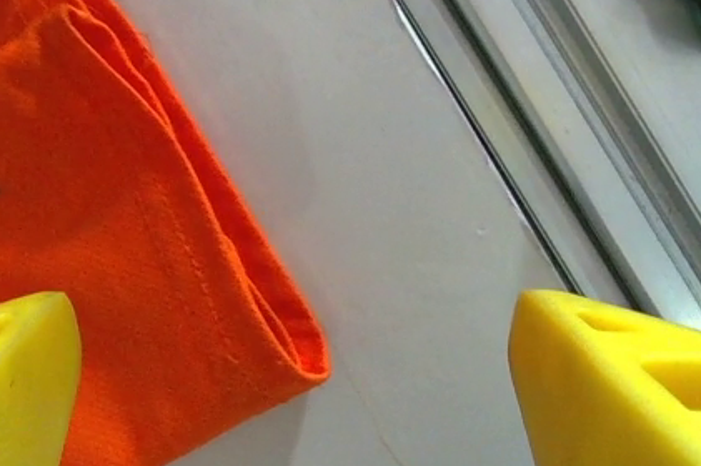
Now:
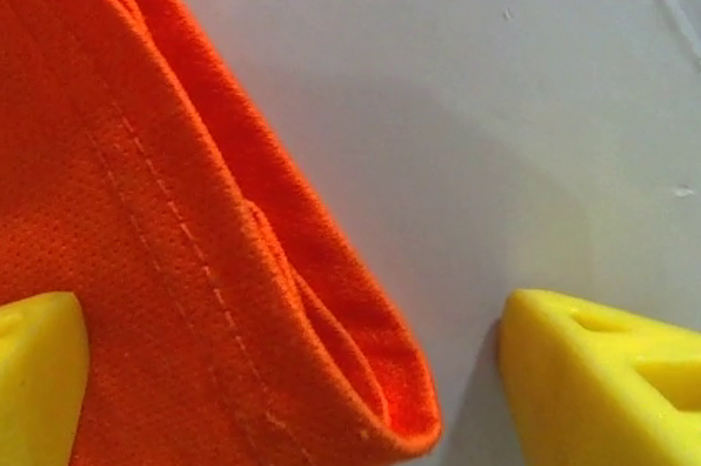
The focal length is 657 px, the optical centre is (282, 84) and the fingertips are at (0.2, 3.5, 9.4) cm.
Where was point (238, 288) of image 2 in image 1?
[218, 282]
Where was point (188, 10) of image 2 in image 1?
[197, 124]
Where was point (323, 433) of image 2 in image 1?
[263, 368]
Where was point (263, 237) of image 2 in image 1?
[232, 257]
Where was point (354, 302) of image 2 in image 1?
[283, 301]
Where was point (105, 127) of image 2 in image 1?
[147, 189]
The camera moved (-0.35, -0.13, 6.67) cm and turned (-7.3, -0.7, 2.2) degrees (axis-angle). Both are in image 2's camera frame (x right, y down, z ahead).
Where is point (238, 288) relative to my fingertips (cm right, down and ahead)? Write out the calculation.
Same point in image 1: (218, 282)
Lens distortion: small
Without the rotation = (218, 282) rotated by (7.3, 0.7, -2.2) degrees = (234, 196)
Parallax in y = 196 − 288 = -92 px
Pixels from centre = 196 − 84 = 112 px
Depth = (focal length × move down − pixels from centre × move ahead) / parallax = (657 × (-0.13) − 112 × 6.67) / (-92) = (-85.41 − 747.04) / (-92) = -832.45 / (-92) = 9.0 cm
Right of the camera = (x − centre x) × depth / focal length = (238 − 282) × 9.0 / 657 = -0.6 cm
Down from the camera = (y − centre y) × depth / focal length = (288 − 84) × 9.0 / 657 = 2.8 cm
From the fingertips = (right, down, depth) − fingertips = (-0.6, 2.8, 9.0) − (0.2, 3.5, 9.4) = (-0.8, -0.7, -0.4) cm
Between the fingers? yes
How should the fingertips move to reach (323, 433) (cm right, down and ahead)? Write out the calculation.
Same point in image 1: (263, 368)
Lens distortion: small
Without the rotation = (263, 368) rotated by (7.3, 0.7, -2.2) degrees = (281, 274)
Parallax in y = 274 − 433 = -159 px
Pixels from centre = 274 − 84 = 190 px
Depth = (focal length × move down − pixels from centre × move ahead) / parallax = (657 × (-0.13) − 190 × 6.67) / (-159) = (-85.41 − 1267.3) / (-159) = -1352.71 / (-159) = 8.5 cm
Right of the camera = (x − centre x) × depth / focal length = (323 − 282) × 8.5 / 657 = 0.5 cm
Down from the camera = (y − centre y) × depth / focal length = (433 − 84) × 8.5 / 657 = 4.5 cm
From the fingertips = (right, down, depth) − fingertips = (0.5, 4.5, 8.5) − (0.2, 3.5, 9.4) = (0.3, 1.0, -0.9) cm
Between the fingers? yes
